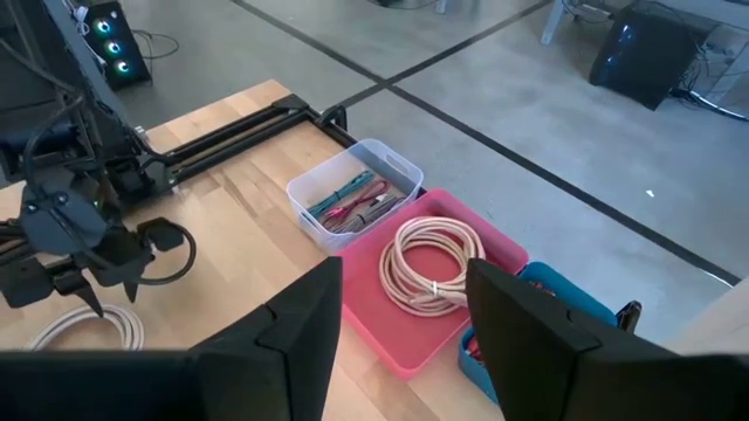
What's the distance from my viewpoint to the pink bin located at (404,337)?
527 millimeters or so.
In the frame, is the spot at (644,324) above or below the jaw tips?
In the frame, the spot at (644,324) is below the jaw tips.
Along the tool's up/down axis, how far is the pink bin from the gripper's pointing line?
298 millimeters down in the wrist view.
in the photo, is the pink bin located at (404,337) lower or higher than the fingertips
The pink bin located at (404,337) is lower in the photo.
